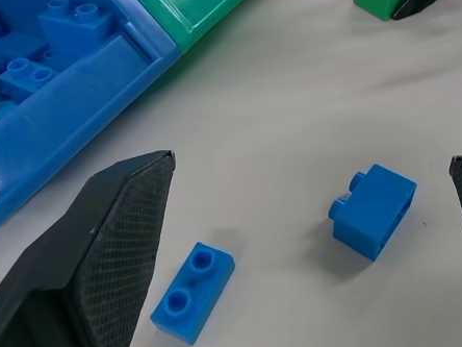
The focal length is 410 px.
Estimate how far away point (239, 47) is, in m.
0.26
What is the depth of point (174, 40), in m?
0.21
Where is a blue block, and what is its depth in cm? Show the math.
Position in the image: (182, 313)
Opposite edges: (170, 334), (215, 249)
Span in the image = √((215 - 170)² + (334 - 249)²) = 96 px
Physical span ≈ 3.2 cm
Depth = focal length × physical span / span in the image = 410 × 3.2 / 96 = 13.7 cm
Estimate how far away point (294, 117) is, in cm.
21.2
